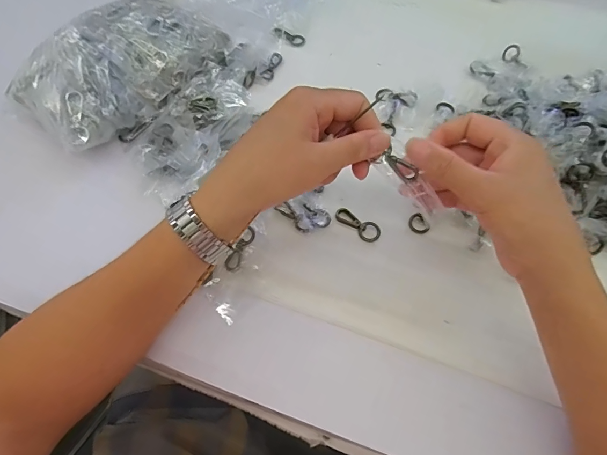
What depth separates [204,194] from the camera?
288 mm

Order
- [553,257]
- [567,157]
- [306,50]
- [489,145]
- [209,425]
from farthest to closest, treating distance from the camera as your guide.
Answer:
[306,50] > [209,425] > [567,157] > [489,145] > [553,257]

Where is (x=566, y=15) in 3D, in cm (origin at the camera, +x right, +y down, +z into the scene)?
(39.3, -31.7, 56.7)

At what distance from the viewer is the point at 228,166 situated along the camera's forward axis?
11.17 inches

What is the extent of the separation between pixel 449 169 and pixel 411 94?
0.229 meters

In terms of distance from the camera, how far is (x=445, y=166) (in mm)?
281

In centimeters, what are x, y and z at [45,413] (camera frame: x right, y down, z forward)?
(-18.9, 13.6, 27.7)

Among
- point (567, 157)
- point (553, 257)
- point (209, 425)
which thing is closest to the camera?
point (553, 257)

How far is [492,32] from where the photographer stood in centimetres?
54.8

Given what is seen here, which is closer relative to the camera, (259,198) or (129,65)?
(259,198)

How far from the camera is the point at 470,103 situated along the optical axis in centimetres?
46.6

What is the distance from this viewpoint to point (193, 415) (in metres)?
0.454

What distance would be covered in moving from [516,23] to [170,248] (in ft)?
1.935

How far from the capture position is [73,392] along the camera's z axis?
28.6 cm

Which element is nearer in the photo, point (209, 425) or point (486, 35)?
point (209, 425)

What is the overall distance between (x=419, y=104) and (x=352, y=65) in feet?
0.386

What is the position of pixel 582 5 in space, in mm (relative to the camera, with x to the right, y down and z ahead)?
(421, -335, 571)

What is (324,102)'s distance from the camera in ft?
0.936

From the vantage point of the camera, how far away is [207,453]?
43.9cm

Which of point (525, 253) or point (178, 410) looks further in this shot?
point (178, 410)

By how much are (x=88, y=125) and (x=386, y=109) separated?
337mm

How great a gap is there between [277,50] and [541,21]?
15.59 inches
